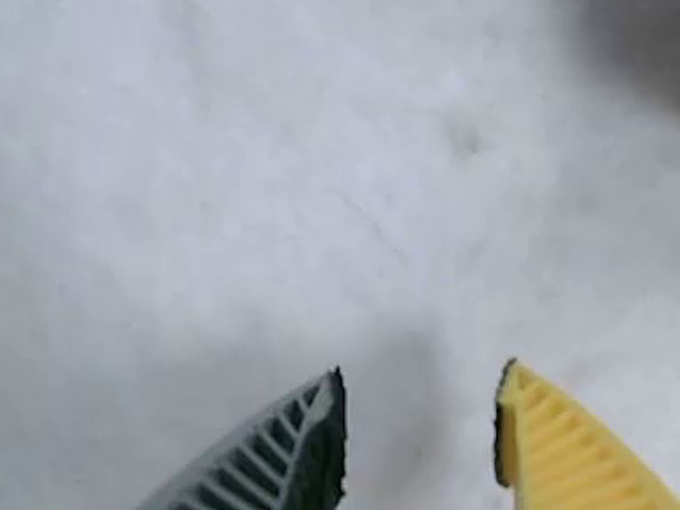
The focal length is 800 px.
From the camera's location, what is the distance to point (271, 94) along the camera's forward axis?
158 mm

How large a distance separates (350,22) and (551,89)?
0.137 feet

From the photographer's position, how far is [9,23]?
0.162 m

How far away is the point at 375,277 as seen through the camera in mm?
154

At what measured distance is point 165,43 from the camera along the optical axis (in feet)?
0.525

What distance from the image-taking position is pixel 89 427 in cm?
15.7

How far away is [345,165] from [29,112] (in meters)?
0.063

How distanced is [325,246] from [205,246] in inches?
0.92

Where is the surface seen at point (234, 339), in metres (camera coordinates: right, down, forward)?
(-0.020, 0.016, 0.155)

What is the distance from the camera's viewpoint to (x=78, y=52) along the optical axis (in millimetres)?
161

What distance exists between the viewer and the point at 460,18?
156 mm

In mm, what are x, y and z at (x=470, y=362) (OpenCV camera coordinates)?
(25, 20, 151)

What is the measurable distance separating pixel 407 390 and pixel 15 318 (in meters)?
0.077

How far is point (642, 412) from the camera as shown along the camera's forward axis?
14.7cm

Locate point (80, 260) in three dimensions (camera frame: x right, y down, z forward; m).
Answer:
(-0.050, 0.001, 0.159)

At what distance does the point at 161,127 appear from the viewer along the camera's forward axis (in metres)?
0.159

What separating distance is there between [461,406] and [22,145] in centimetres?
9.9
